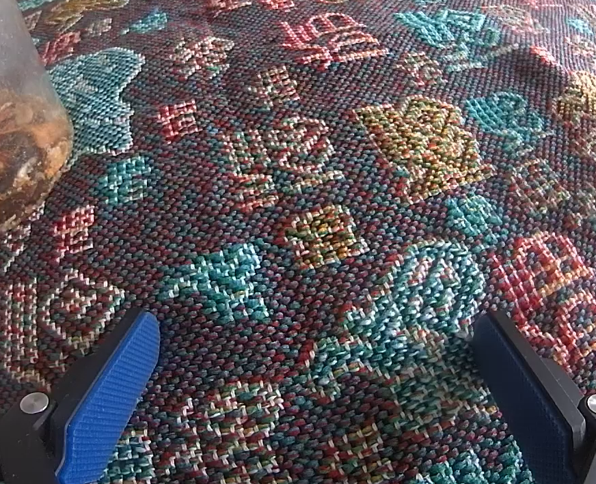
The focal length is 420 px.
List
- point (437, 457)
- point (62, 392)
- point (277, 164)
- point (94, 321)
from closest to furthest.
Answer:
point (62, 392), point (437, 457), point (94, 321), point (277, 164)

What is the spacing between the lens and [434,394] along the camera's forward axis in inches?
4.23

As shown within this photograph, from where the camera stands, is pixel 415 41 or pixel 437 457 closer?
pixel 437 457

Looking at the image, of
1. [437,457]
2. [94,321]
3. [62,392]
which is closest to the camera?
[62,392]

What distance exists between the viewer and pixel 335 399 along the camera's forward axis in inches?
4.28

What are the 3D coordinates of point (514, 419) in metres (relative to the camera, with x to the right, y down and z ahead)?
(0.050, 0.043, 0.084)

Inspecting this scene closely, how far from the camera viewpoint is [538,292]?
4.74 inches

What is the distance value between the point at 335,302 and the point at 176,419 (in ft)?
0.19

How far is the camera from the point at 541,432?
7.1 cm

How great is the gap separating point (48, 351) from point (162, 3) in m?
0.22

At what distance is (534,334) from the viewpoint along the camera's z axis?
0.11m

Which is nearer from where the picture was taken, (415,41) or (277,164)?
(277,164)

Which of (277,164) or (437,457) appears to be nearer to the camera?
(437,457)

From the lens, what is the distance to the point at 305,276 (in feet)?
0.42

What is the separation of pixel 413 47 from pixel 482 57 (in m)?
0.04

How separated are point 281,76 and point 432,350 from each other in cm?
13.5

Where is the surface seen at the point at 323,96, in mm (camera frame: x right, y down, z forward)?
(11, -62, 173)

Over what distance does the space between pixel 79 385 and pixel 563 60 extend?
0.26m

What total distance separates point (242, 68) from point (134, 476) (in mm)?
173

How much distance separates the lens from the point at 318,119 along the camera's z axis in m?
0.17

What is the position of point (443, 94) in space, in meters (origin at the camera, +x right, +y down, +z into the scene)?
(0.065, -0.065, 0.173)

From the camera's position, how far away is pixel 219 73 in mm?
186

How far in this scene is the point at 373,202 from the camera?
143mm
